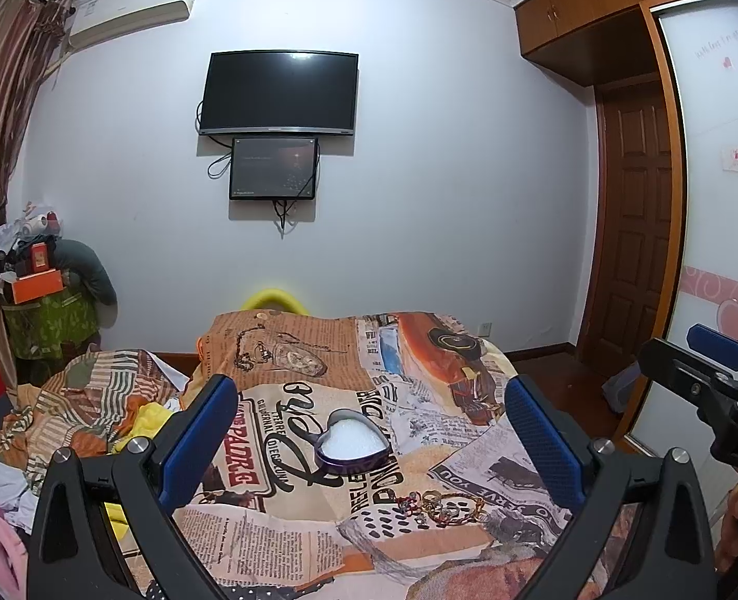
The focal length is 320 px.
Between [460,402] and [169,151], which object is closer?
[460,402]

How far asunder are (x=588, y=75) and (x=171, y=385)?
2.816m

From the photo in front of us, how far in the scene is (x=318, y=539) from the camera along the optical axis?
0.846 ft

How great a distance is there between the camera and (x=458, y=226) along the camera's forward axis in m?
1.640

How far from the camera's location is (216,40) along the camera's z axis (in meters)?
1.073

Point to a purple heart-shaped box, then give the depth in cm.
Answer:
(353, 448), 40.2 cm

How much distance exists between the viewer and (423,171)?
59.72 inches

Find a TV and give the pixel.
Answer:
(279, 92)

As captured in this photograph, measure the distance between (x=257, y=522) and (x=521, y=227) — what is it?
1929 mm

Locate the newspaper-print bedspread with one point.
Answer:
[287,534]

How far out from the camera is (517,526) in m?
0.240

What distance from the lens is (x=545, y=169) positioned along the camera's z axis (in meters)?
1.674

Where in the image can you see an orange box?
(38,284)

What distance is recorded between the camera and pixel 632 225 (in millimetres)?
1461

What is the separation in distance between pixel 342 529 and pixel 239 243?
1.380m

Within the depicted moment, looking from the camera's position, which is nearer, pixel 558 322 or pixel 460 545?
pixel 460 545

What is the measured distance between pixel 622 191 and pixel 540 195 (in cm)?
62.4

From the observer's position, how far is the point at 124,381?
765mm

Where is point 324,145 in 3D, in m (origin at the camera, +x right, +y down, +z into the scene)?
(-0.210, -0.728, 1.375)

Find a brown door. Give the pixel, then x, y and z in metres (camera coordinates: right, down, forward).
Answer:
[635, 222], at (1.667, -0.464, 1.433)

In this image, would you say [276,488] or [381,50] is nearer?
[276,488]

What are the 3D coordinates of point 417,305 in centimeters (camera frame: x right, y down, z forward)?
(26.0, 3.0, 171.1)
